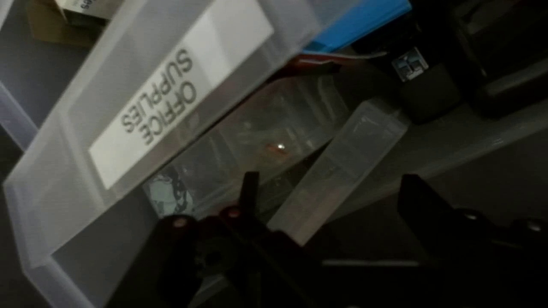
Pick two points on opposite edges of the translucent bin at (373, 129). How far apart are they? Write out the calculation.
Real span ≈ 2.2 cm
Edge pixels: (319, 156), (355, 187)
Apparent span = sqrt((355 - 319)^2 + (187 - 156)^2) = 48 px
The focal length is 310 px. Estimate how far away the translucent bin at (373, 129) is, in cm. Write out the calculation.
Depth = focal length * real span / apparent span = 310 * 2.2 / 48 = 14.2 cm
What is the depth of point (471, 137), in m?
0.26
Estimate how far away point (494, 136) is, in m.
0.25
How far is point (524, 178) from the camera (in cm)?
27.8
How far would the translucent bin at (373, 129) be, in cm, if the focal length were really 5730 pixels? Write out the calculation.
Depth = focal length * real span / apparent span = 5730 * 2.2 / 48 = 262.6 cm
